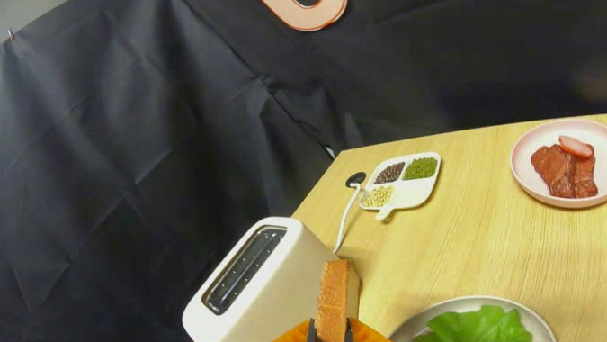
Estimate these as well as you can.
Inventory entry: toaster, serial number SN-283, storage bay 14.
Operator: Tell me which of the spot at <224, 247> and the pale wood-grain worktop at <557, 262> is more distant from the lens.
Robot: The spot at <224, 247>
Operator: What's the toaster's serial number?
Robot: The toaster's serial number is SN-283.
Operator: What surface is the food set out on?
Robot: A light wood-grain tabletop.
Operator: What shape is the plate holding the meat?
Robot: Round.
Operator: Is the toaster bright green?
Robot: No, it's white.
